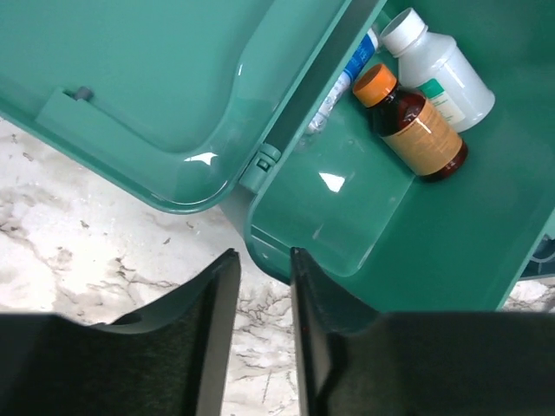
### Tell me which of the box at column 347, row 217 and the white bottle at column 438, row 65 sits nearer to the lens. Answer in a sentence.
In the comparison between the box at column 347, row 217 and the white bottle at column 438, row 65, the closer to the camera is the white bottle.

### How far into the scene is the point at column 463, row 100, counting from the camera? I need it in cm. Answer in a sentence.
Seen from the camera, the point at column 463, row 100 lies at a depth of 25.7 centimetres.

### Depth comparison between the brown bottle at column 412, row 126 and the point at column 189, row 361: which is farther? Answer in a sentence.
Measured from the camera, the farther of the brown bottle at column 412, row 126 and the point at column 189, row 361 is the brown bottle at column 412, row 126.

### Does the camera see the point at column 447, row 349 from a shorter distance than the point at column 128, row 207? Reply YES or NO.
YES

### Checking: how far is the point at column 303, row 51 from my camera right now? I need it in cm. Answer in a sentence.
From the lens, the point at column 303, row 51 is about 14.6 centimetres away.

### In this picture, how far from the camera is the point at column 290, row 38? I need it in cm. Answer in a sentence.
The distance from the camera to the point at column 290, row 38 is 14.6 centimetres.

